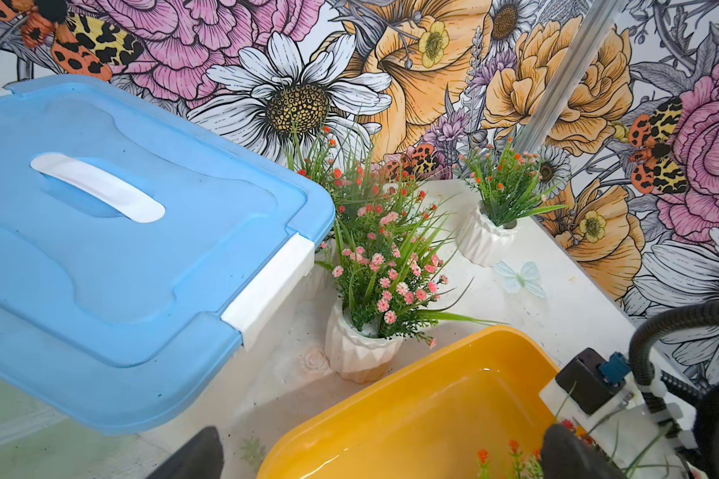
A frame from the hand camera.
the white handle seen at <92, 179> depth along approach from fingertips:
0.20 m
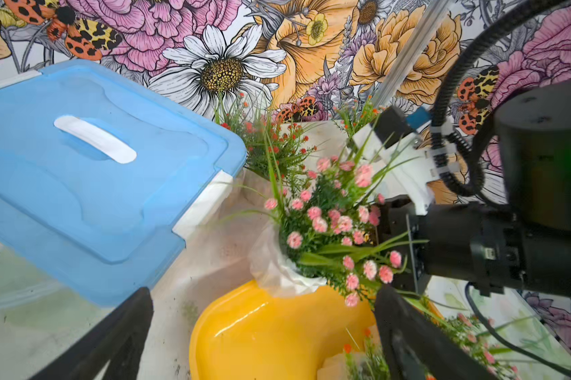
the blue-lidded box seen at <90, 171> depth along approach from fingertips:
0.16 m
